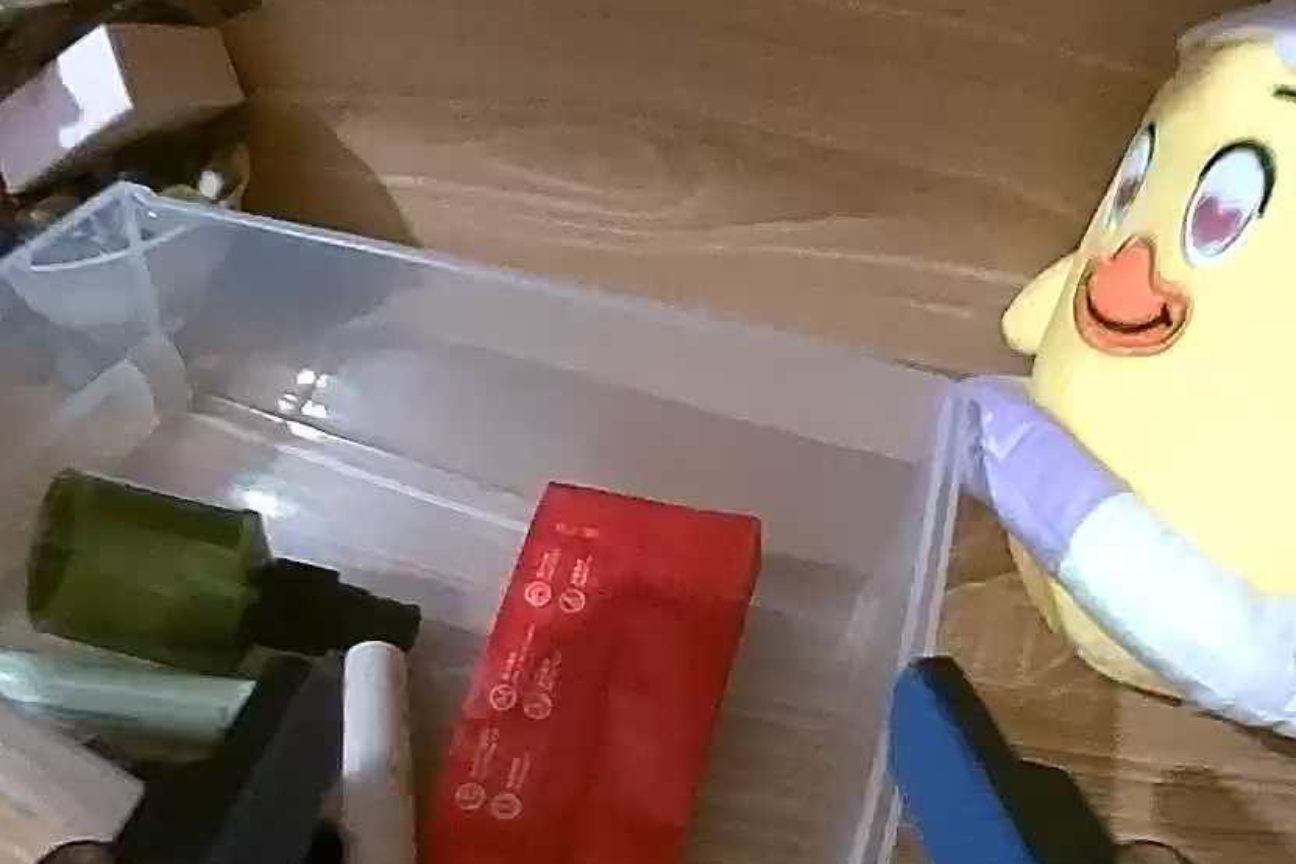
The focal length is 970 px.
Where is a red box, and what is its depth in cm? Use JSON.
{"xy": [559, 816], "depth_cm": 19.1}
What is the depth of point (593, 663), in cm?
21.1
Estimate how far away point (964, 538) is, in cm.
27.8
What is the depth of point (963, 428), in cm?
20.5
